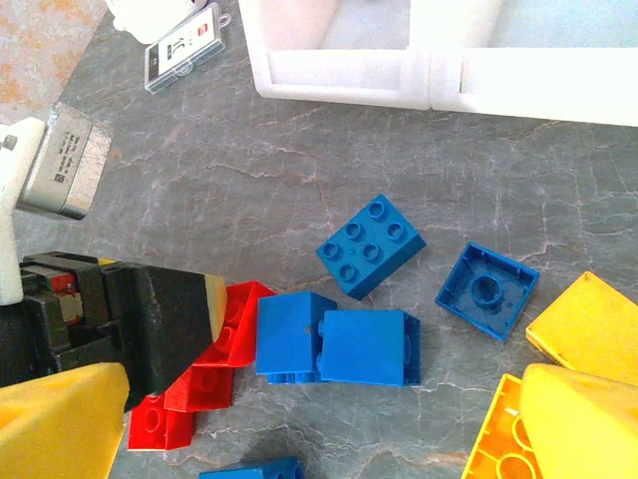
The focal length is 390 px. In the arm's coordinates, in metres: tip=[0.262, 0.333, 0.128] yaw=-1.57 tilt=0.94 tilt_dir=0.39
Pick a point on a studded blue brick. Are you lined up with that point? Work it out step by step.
Studded blue brick: pixel (371, 346)
Spot straight below the gripper: (432, 388)
Offset right in the picture ≈ -0.018 m
Offset up in the picture ≈ 0.017 m
Picture right, in the arm's axes = (cos(yaw), sin(yaw)) = (cos(-1.57), sin(-1.57)) = (0.001, -1.000)
Picture up, in the arm's axes = (-sin(yaw), cos(yaw)) = (1.000, 0.001)
Move = offset right * picture right + offset up * picture up = -0.018 * (0.001, -1.000) + 0.017 * (1.000, 0.001) = (0.017, 0.018) m
Goal = tip + move = (0.262, 0.333) + (0.017, 0.018) = (0.279, 0.351) m
Distance to move = sqrt(0.017^2 + 0.018^2) = 0.025 m
Lined up (within 0.02 m)? 0.025 >= 0.02, so no
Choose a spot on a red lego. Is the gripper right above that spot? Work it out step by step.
Red lego: pixel (158, 428)
Spot straight below the gripper: (432, 388)
Offset right in the picture ≈ -0.152 m
Offset up in the picture ≈ -0.021 m
Picture right, in the arm's axes = (cos(yaw), sin(yaw)) = (cos(-1.57), sin(-1.57)) = (0.001, -1.000)
Picture up, in the arm's axes = (-sin(yaw), cos(yaw)) = (1.000, 0.001)
Move = offset right * picture right + offset up * picture up = -0.152 * (0.001, -1.000) + (-0.021) * (1.000, 0.001) = (-0.021, 0.152) m
Goal = tip + move = (0.262, 0.333) + (-0.021, 0.152) = (0.241, 0.485) m
Distance to move = sqrt((-0.021)^2 + 0.152^2) = 0.153 m
Lined up (within 0.02 m)? 0.153 >= 0.02, so no
